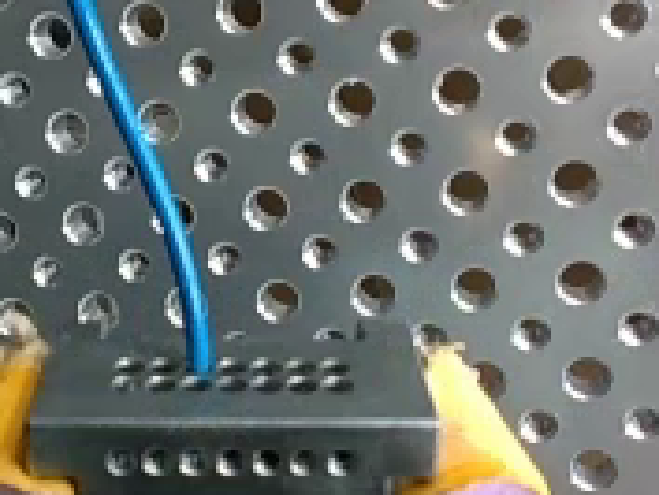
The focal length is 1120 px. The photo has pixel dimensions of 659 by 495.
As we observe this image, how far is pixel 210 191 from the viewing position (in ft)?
0.752

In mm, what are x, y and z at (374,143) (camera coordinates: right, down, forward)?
(9, -21, 223)

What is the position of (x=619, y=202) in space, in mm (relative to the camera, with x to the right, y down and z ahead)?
(55, -9, 221)

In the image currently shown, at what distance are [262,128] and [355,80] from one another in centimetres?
2.1

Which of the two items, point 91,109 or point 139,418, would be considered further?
point 91,109

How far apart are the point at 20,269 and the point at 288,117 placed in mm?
69

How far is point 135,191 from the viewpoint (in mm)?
231

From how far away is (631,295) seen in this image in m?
0.226

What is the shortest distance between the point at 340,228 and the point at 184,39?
0.162 ft

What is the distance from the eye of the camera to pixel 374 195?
23.1 cm

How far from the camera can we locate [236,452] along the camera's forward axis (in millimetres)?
111

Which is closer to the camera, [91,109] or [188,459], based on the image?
[188,459]

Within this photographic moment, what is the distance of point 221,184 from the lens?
22.9 cm

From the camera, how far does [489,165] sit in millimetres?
222

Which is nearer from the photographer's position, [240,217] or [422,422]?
[422,422]

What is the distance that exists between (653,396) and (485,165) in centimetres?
5.7

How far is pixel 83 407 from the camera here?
110mm

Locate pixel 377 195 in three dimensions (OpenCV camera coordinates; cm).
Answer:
(1.0, -1.1, 23.1)

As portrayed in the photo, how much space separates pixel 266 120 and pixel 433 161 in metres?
0.035

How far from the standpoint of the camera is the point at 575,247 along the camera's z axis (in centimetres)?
22.4

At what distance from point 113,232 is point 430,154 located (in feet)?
0.223
